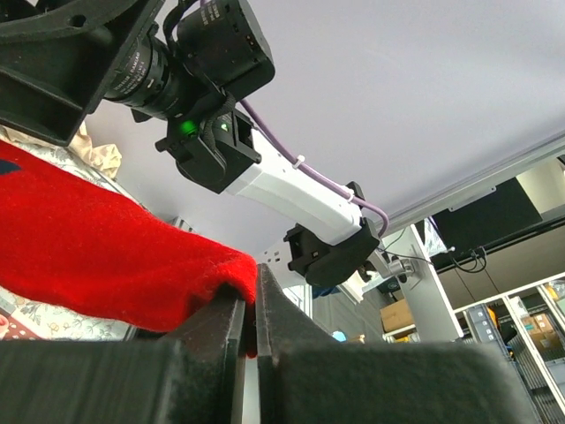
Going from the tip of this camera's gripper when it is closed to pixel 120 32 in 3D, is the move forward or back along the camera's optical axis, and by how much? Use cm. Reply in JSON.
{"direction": "forward", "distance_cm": 4.6}

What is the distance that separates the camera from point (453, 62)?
2.267 ft

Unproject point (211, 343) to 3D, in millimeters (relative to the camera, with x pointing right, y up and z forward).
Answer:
(-13, -24, 69)

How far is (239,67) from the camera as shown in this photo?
0.957ft

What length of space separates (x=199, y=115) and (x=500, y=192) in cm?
84.1

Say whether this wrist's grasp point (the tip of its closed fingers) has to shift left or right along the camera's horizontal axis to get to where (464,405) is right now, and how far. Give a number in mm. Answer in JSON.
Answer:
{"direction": "right", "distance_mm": 27}

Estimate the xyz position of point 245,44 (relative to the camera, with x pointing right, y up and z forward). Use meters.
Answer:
(-0.027, 0.122, 0.276)

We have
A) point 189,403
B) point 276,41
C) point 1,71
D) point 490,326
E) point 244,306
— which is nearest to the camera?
point 189,403

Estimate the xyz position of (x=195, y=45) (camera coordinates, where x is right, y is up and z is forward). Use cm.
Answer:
(-6.5, 12.3, 27.7)

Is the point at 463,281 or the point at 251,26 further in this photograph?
the point at 463,281

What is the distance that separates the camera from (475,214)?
95.6cm

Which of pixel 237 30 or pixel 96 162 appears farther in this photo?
pixel 96 162

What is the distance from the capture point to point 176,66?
0.941 feet

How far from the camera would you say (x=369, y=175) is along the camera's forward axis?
32.68 inches

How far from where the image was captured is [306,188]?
41.9 centimetres

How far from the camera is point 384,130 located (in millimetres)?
768

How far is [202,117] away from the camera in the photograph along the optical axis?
32.1cm

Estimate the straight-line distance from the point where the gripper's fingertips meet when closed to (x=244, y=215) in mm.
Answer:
792

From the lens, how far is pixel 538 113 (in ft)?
2.465

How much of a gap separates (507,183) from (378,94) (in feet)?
1.399

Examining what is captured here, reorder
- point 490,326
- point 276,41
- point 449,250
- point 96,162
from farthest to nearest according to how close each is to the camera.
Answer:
point 490,326 > point 449,250 > point 96,162 > point 276,41

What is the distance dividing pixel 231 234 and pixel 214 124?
656mm

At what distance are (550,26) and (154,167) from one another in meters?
0.791

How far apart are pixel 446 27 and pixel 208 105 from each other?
20.64 inches

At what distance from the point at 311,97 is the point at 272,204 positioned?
37.7cm

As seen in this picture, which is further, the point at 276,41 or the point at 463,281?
the point at 463,281

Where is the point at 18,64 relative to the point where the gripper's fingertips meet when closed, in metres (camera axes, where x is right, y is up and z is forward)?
(-0.115, 0.091, 0.025)
